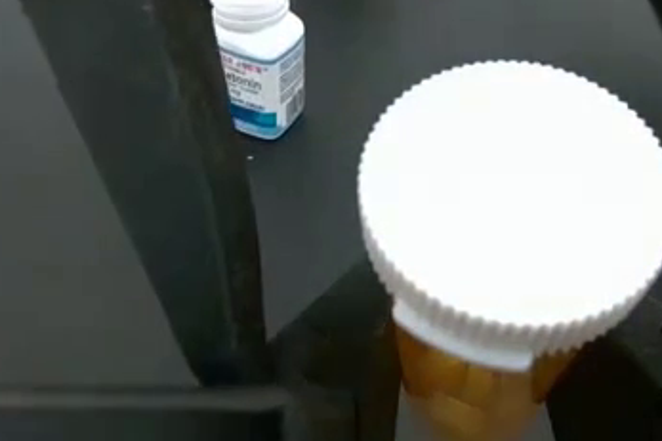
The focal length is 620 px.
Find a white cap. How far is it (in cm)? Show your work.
Pixel: (519, 189)
Edge pixels: (375, 265), (661, 147)
Apparent size = √((661 − 375)² + (265 − 147)²) = 309 px
Actual size ≈ 2.8 cm
Depth = focal length × actual size ÷ apparent size = 620 × 2.8 ÷ 309 = 5.6 cm
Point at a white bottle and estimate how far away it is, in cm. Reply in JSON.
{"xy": [260, 29], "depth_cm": 29.2}
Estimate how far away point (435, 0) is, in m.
0.45
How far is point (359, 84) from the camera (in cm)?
37.7
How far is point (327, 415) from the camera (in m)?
0.05
